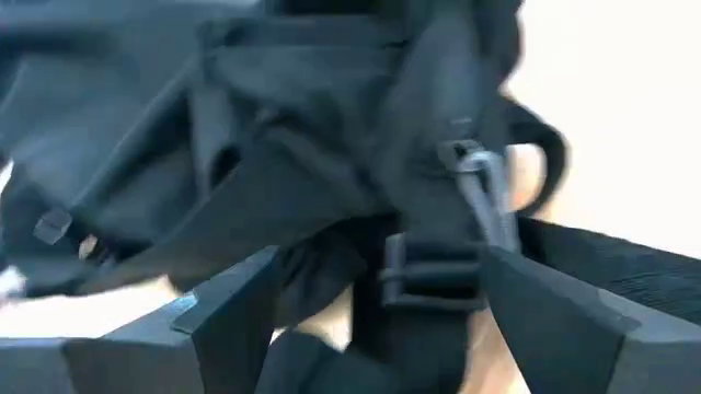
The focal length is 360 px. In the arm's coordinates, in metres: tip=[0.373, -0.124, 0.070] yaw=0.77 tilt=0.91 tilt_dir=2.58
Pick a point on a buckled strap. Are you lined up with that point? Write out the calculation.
Buckled strap: at (431, 278)
Spot straight below the gripper: (398, 280)
Gap right in the image ≈ 0.011 m
Gap up in the image ≈ 0.000 m
Image right, in the arm's axes = (cos(yaw), sin(yaw)) = (cos(0.77), sin(0.77)) = (0.718, 0.696)
Image up, in the arm's axes = (-sin(yaw), cos(yaw)) = (-0.696, 0.718)
Move = gap right × image right + gap up × image up = 0.011 × (0.718, 0.696) + 0.000 × (-0.696, 0.718) = (0.008, 0.008) m
Goal = tip + move = (0.373, -0.124) + (0.008, 0.008) = (0.381, -0.116) m
Distance to move = √(0.008² + 0.008²) = 0.011 m
Lined up (within 0.02 m)? 0.011 < 0.02, so yes
